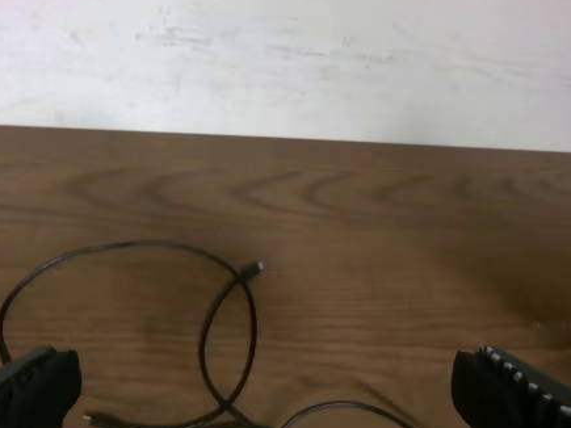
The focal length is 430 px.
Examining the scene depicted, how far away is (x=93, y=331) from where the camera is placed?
1.319 feet

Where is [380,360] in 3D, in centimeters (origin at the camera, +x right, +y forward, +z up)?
(10.0, 45.3, -15.5)

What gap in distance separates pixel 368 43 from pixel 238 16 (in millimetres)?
161

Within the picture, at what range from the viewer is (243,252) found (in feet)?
1.618

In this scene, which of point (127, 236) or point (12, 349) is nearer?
point (12, 349)

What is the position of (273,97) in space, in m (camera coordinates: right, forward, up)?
(-0.016, 0.558, 0.151)

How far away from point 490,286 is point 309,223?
243mm

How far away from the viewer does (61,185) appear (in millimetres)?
490

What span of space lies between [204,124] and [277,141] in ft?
0.355

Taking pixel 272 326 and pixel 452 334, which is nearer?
pixel 272 326

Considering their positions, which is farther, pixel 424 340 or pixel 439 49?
pixel 439 49

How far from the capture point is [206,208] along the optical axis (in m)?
0.518

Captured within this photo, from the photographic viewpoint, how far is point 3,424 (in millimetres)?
67

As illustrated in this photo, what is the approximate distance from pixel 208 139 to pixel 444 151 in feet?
1.224

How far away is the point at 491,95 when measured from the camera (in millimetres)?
618

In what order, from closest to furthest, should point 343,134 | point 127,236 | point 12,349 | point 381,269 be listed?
point 12,349 → point 127,236 → point 381,269 → point 343,134

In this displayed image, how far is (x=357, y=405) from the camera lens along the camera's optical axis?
1.373 feet

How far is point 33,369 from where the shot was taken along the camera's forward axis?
0.256 ft

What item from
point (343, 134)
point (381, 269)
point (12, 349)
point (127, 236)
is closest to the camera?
point (12, 349)

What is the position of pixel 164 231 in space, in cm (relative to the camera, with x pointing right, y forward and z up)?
(-13.9, 48.6, -2.0)

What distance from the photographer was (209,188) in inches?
21.16

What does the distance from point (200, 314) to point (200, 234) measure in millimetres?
99

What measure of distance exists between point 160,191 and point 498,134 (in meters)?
0.527
